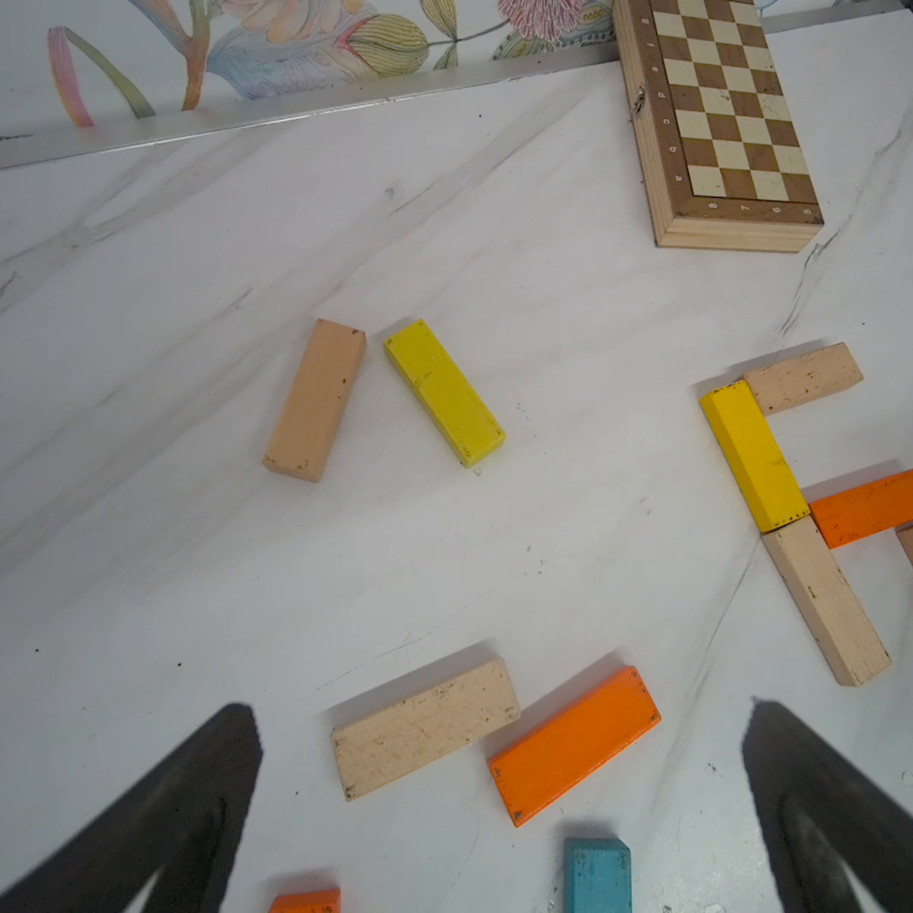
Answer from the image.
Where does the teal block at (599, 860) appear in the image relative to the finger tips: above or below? below
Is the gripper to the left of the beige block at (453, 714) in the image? no
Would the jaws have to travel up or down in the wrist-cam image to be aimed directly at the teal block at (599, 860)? down
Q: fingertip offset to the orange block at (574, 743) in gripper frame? right: 3.5 centimetres, down: 15.3 centimetres, forward: 10.3 centimetres
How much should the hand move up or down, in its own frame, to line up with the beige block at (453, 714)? down: 13.7 centimetres
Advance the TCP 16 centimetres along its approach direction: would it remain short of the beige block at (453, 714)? no
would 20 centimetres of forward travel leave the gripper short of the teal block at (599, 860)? no
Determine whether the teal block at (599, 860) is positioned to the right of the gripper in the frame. yes
